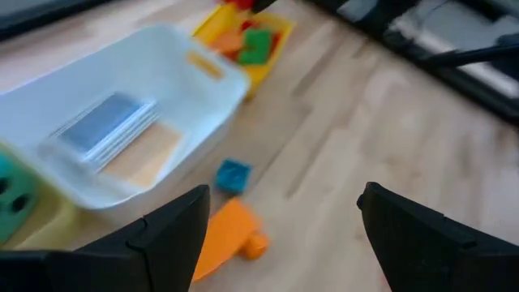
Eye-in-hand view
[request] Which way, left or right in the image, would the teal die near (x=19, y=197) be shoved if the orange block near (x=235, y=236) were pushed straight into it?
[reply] left
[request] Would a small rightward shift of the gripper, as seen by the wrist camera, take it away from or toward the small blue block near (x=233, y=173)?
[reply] away from
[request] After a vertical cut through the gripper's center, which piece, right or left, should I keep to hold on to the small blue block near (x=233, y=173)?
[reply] left
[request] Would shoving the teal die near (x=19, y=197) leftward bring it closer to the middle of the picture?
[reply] no
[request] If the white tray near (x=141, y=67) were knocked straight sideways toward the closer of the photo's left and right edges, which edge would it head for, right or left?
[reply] left
